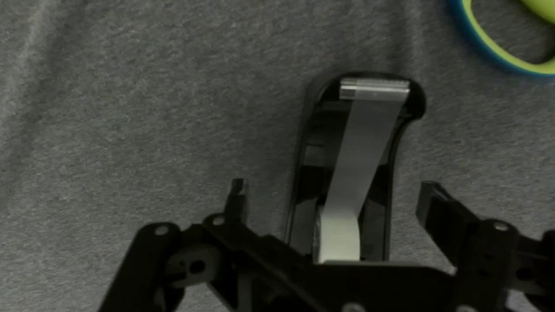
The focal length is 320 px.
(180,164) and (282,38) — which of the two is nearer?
(282,38)

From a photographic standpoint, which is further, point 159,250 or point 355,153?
point 355,153

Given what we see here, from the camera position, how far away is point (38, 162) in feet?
0.701

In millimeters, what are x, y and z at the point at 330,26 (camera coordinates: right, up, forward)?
(28, 69, 168)

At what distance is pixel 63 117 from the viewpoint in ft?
0.648

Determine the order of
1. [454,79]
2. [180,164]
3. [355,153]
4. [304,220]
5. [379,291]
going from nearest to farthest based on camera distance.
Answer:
[379,291] → [355,153] → [304,220] → [454,79] → [180,164]

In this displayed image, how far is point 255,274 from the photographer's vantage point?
90mm

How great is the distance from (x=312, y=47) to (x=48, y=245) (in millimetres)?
246

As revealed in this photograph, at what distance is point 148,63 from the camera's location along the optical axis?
18.0 centimetres

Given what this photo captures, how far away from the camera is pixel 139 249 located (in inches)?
3.81

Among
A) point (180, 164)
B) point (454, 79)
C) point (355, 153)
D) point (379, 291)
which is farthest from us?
point (180, 164)

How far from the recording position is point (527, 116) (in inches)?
7.33

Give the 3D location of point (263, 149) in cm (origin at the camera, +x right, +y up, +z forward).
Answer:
(-0.8, 0.5, 20.2)

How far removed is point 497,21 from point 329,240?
141mm

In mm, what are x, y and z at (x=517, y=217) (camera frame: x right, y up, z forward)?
(164, -41, 217)

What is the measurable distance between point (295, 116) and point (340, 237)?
77mm

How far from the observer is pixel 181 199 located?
0.222 meters

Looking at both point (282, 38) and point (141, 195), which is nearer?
point (282, 38)

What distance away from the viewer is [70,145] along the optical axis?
0.206 meters

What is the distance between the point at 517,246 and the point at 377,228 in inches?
2.38

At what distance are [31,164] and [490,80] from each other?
0.291 meters

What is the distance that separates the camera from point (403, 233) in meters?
0.228

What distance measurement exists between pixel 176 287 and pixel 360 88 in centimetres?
9.5
